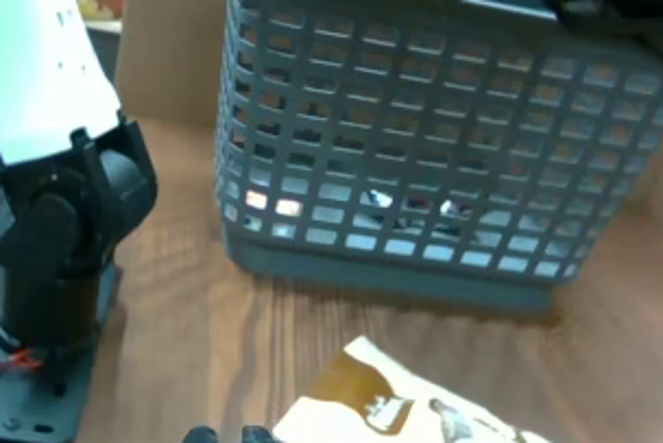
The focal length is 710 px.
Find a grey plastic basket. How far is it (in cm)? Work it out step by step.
Pixel: (443, 132)
Opposite edges: (222, 93), (643, 163)
Apparent span = √((643 − 222)² + (163 − 93)²) = 427 px
True span ≈ 35.5 cm
Depth = focal length × true span / apparent span = 710 × 35.5 / 427 = 59.0 cm
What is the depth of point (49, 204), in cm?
38.1
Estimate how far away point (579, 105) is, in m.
0.553
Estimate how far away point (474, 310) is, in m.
0.653
